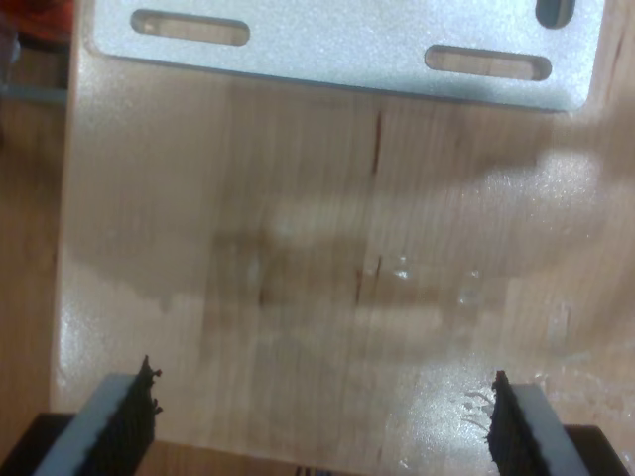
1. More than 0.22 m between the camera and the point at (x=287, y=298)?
No
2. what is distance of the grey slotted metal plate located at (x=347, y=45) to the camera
0.161 m
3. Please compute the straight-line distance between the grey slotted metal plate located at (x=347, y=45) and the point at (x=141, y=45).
0.056 m
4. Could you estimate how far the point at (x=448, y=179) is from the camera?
0.166 m
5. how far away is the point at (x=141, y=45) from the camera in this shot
0.166 m
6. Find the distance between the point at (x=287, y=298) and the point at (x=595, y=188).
0.090 m
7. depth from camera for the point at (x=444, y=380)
0.176 m
